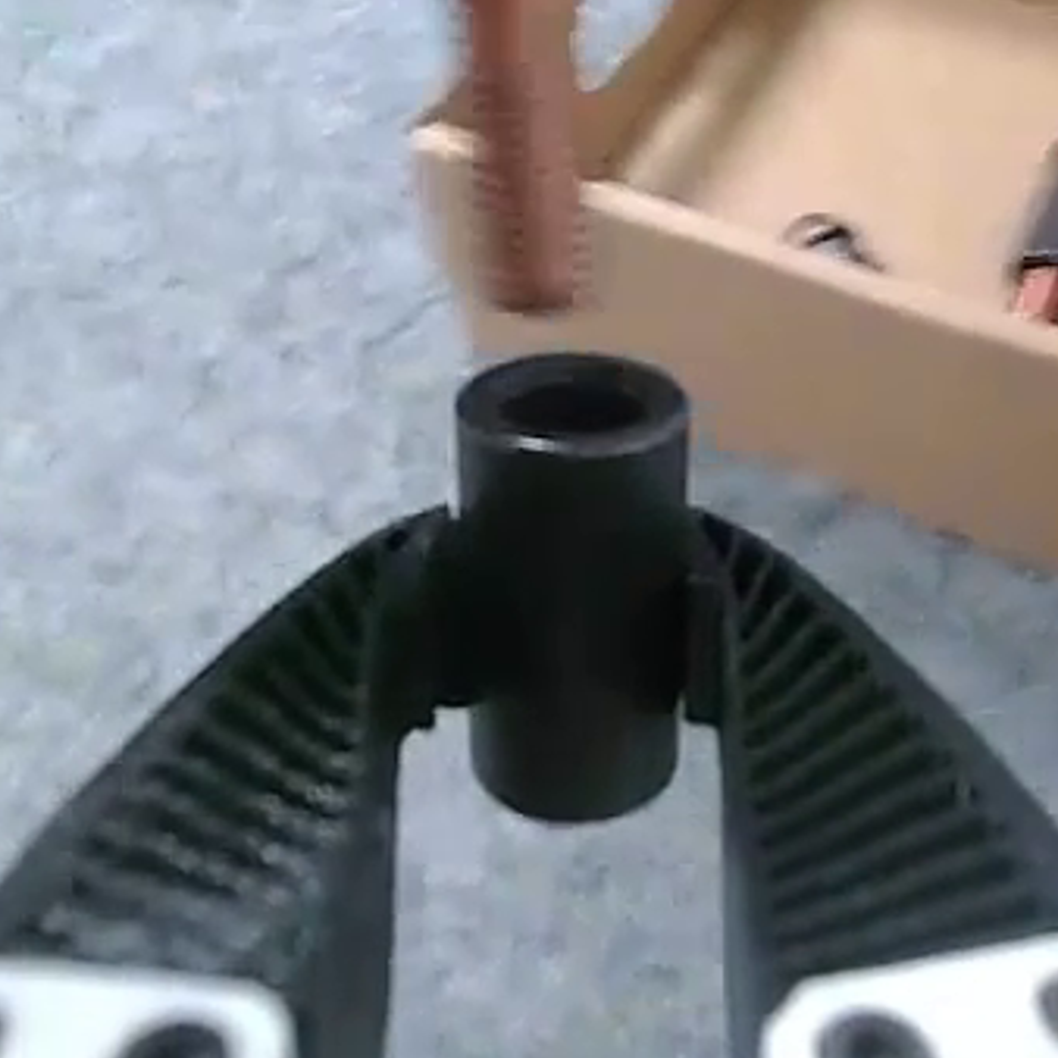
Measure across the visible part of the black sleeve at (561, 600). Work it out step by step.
True size ≈ 4.3 cm
Endpoints: (561, 355), (561, 821)
Size in the image = 821 - 355 = 466 px
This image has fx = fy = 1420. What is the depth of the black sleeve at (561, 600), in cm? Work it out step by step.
Depth = focal length × true size / size in the image = 1420 × 4.3 / 466 = 13.1 cm
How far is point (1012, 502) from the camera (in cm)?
27.2
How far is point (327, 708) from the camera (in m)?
0.105
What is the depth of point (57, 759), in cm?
28.1
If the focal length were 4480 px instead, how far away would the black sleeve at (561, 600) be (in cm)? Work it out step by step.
Depth = focal length × true size / size in the image = 4480 × 4.3 / 466 = 41.3 cm
